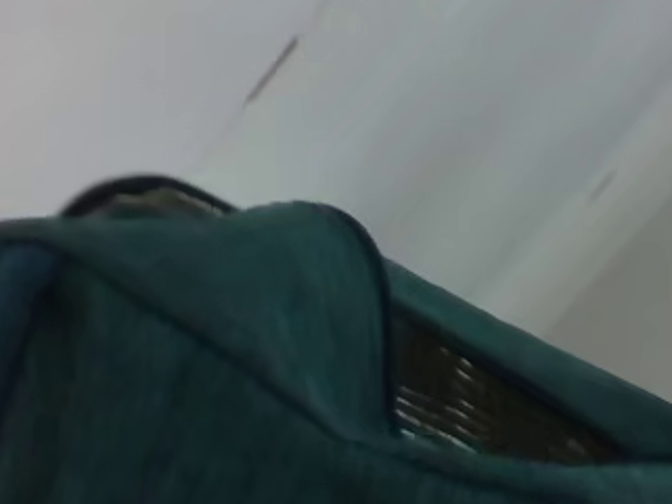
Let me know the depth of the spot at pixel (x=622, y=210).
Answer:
Approximately 1.598m.
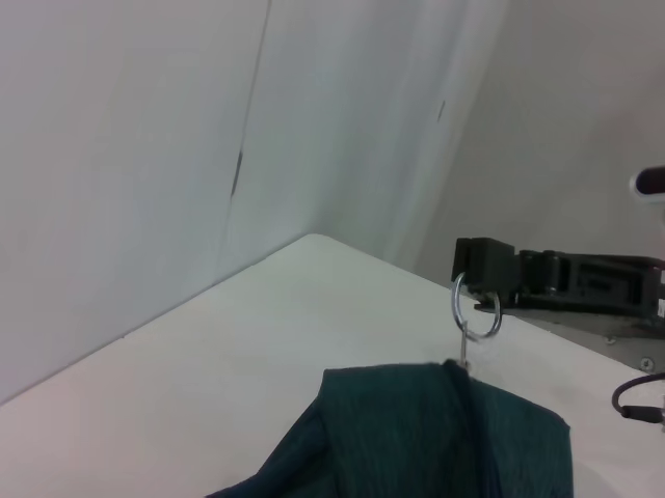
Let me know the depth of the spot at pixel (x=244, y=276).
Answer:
Approximately 0.690m.
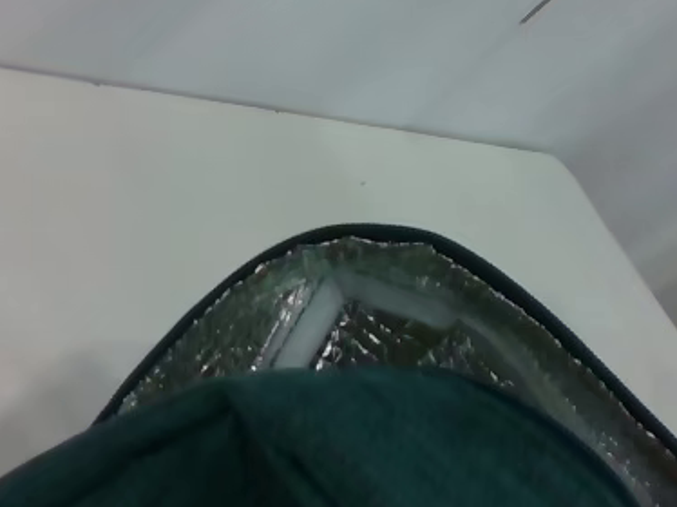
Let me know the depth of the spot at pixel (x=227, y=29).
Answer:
Approximately 0.526m.
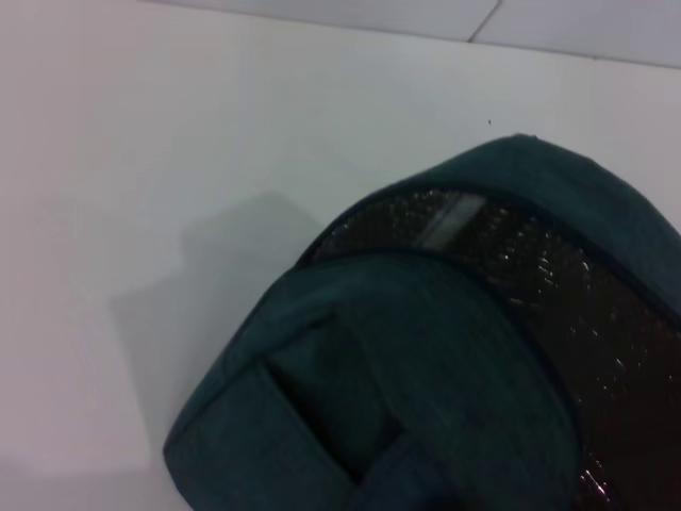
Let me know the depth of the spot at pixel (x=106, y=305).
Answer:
Approximately 0.310m.
